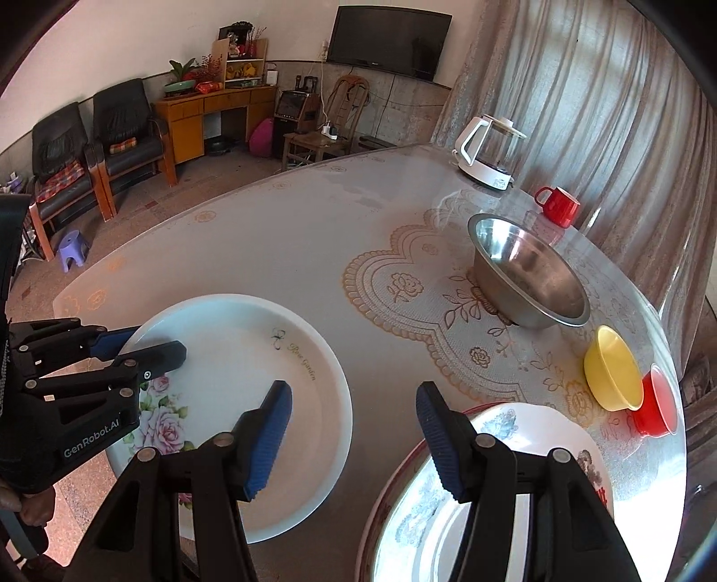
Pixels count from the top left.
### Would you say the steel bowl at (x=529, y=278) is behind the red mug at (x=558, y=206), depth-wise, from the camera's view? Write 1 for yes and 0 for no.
0

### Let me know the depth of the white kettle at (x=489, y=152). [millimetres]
496 millimetres

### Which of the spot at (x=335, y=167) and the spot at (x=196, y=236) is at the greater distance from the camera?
the spot at (x=335, y=167)

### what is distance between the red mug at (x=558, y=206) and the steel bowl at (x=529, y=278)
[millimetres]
440 millimetres

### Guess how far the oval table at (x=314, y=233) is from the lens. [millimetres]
286 millimetres

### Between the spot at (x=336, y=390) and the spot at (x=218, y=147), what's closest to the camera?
the spot at (x=336, y=390)

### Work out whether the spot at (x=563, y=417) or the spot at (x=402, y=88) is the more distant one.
the spot at (x=402, y=88)

